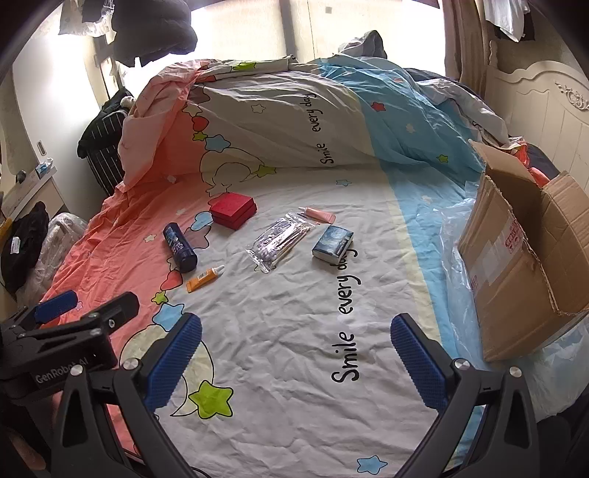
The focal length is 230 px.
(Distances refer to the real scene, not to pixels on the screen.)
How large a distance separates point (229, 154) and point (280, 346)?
0.464 metres

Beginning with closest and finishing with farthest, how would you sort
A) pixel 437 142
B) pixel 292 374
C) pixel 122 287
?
pixel 292 374, pixel 122 287, pixel 437 142

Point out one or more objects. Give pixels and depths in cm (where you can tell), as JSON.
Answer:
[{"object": "bed", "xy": [295, 331], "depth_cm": 27.5}, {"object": "open cardboard box", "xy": [523, 257]}]

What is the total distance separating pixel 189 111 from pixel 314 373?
0.603 metres

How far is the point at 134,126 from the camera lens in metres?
0.412

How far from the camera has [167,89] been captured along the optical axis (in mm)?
400

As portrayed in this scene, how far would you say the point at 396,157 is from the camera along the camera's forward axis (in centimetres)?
47.5

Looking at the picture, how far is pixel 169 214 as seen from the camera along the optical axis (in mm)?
485

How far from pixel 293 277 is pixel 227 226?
178 millimetres

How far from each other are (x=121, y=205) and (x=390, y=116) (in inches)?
30.35

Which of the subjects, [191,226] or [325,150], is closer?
[191,226]

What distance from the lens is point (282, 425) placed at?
0.652 feet

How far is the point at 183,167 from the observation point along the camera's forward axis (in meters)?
0.533

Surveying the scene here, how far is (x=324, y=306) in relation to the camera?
0.295 meters

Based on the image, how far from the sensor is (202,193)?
525 mm

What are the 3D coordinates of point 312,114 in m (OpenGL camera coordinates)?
(0.041, 0.315, -0.448)

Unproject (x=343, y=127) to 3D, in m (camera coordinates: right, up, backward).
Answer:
(0.110, 0.285, -0.452)

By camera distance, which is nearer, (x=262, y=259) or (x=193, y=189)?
(x=262, y=259)
